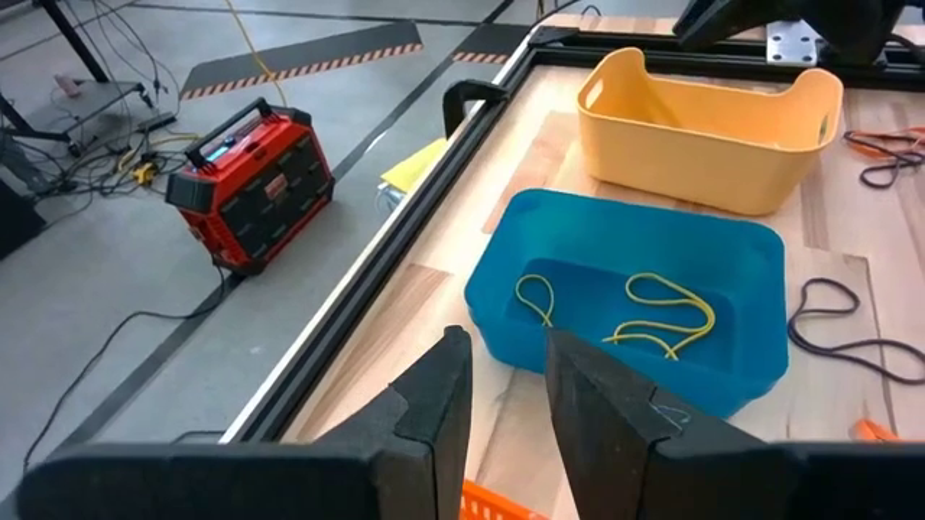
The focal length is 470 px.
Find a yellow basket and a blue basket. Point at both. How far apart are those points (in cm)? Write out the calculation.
Yellow basket: at (711, 145), depth ≈ 36.7 cm
Blue basket: at (583, 240), depth ≈ 37.5 cm
Gap across the image ≈ 12.5 cm
Depth gap = 37.5 - 36.7 = 0.8 cm
Total distance = sqrt(gap across the image^2 + depth gap^2) = sqrt(12.5^2 + 0.8^2) = 12.5 cm
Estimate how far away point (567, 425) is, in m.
0.089
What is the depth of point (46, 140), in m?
2.457
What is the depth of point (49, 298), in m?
1.720
